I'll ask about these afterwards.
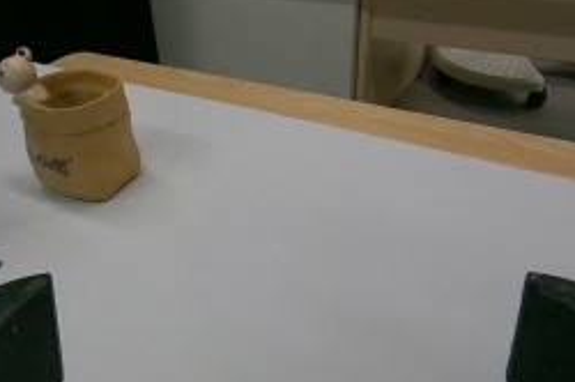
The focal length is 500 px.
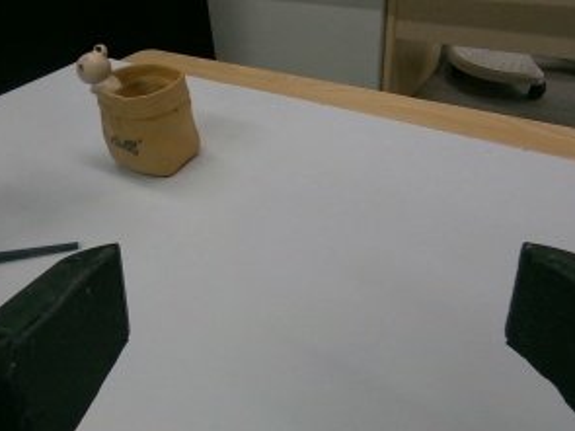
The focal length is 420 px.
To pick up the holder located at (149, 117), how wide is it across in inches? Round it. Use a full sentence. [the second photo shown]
Measured across, the holder located at (149, 117) comes to 3 in.
